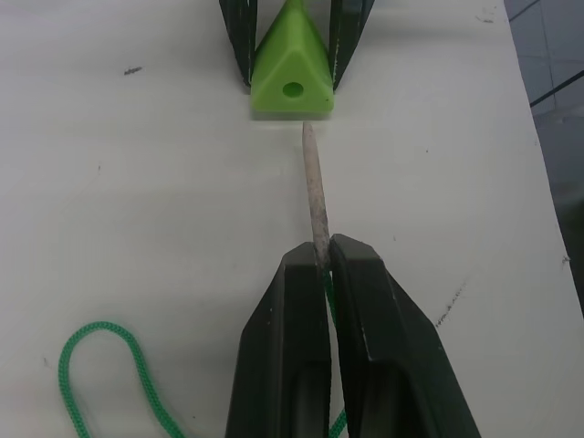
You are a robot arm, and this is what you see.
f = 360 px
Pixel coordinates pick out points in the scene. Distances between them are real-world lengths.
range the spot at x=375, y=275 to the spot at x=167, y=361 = 7.2 cm
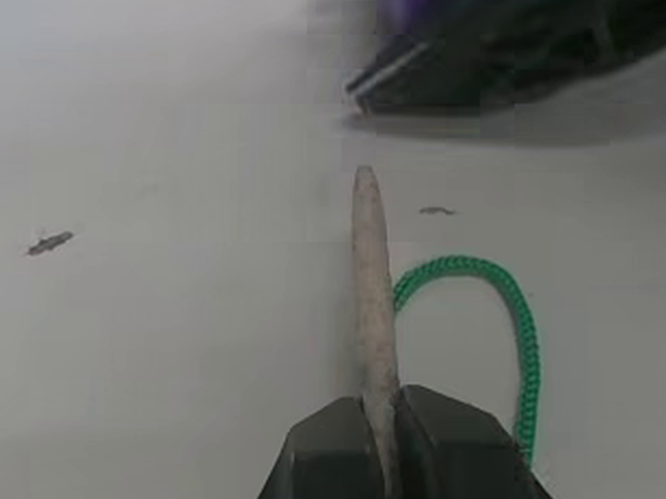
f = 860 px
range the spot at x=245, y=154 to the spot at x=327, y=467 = 7.9 cm
